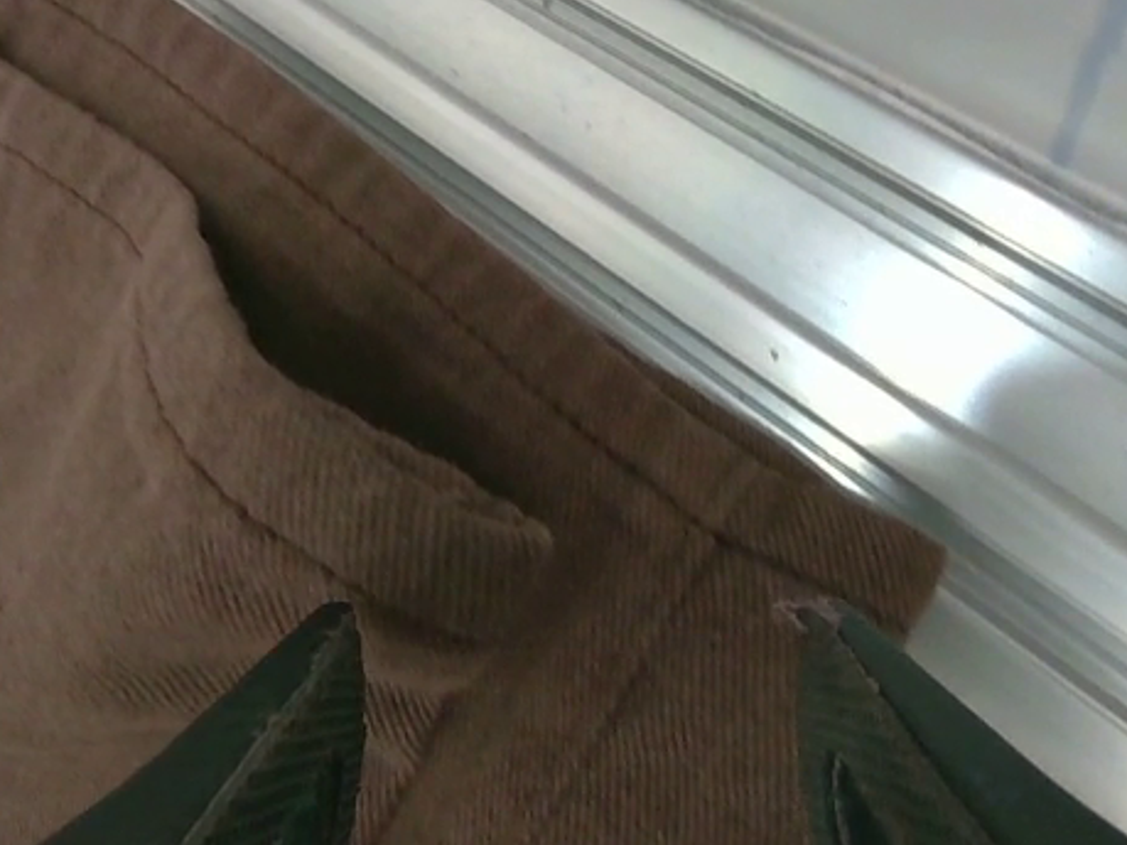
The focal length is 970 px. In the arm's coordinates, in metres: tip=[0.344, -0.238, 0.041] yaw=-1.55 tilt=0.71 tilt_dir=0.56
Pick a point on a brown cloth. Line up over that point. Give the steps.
Brown cloth: at (583, 551)
Spot straight below the gripper: (672, 609)
Error right in the picture ≈ -0.013 m
Error up in the picture ≈ 0.006 m
Picture right, in the arm's axes = (cos(yaw), sin(yaw)) = (cos(-1.55), sin(-1.55)) = (0.021, -1.000)
Picture up, in the arm's axes = (-sin(yaw), cos(yaw)) = (1.000, 0.021)
Move = error right × picture right + error up × picture up = -0.013 × (0.021, -1.000) + 0.006 × (1.000, 0.021) = (0.006, 0.013) m
New position = tip + move = (0.344, -0.238) + (0.006, 0.013) = (0.350, -0.225) m
Distance to move = √(0.006² + 0.013²) = 0.014 m
Lined up before moving (within 0.02 m)? 0.014 < 0.02, so yes
